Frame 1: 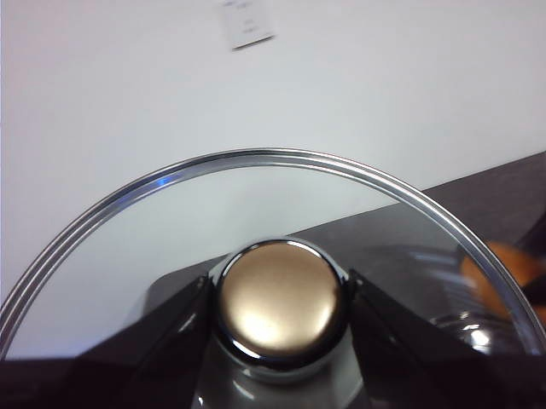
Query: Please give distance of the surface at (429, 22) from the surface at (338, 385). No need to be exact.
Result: The distance is about 851 millimetres.
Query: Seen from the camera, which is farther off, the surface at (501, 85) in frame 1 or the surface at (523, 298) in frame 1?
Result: The surface at (501, 85) in frame 1 is further away.
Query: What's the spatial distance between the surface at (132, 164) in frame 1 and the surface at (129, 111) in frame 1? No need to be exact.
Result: I get 107 millimetres.
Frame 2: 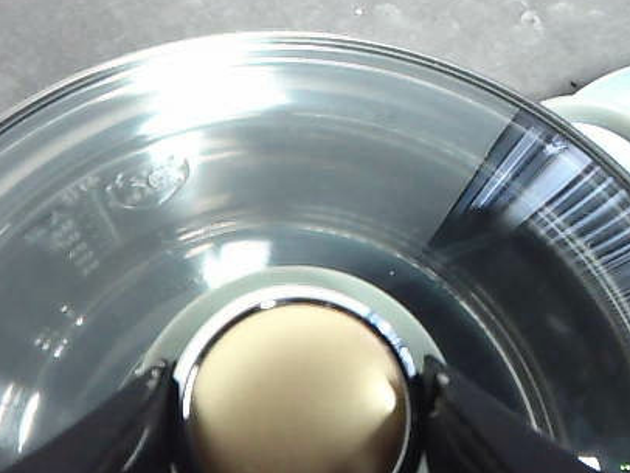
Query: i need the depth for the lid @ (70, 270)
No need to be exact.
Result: Roughly 213 millimetres from the viewpoint.
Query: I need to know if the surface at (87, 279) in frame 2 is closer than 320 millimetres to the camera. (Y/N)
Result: Y
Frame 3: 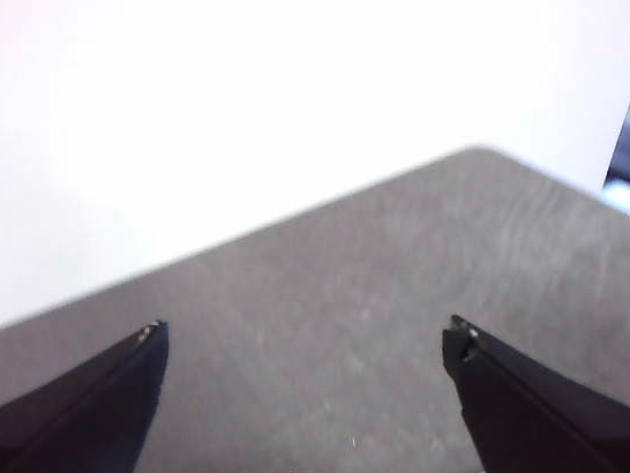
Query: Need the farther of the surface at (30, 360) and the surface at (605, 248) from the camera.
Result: The farther one is the surface at (605, 248).
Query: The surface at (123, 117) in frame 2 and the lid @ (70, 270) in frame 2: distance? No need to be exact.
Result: About 49 millimetres.
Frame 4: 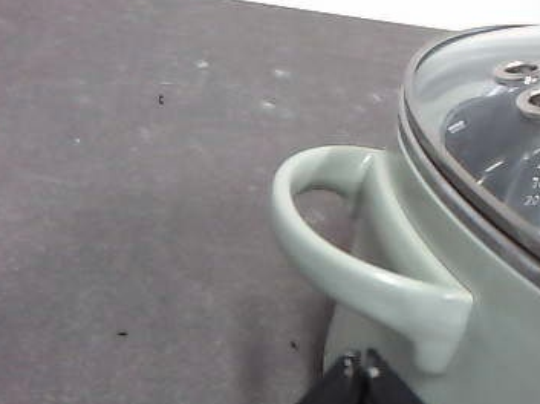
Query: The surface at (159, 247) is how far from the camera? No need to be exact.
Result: The surface at (159, 247) sits about 359 millimetres away.
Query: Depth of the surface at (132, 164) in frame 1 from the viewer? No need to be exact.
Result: 796 millimetres.
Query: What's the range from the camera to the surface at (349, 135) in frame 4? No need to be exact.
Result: About 507 millimetres from the camera.
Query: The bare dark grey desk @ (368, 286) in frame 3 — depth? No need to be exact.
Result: Roughly 833 millimetres from the viewpoint.
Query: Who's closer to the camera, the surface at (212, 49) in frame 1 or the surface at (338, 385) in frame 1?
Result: Pretty sure it's the surface at (338, 385) in frame 1.
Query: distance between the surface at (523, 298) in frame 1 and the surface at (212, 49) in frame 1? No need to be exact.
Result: Approximately 738 millimetres.
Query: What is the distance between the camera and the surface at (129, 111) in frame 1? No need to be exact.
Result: Its depth is about 781 millimetres.
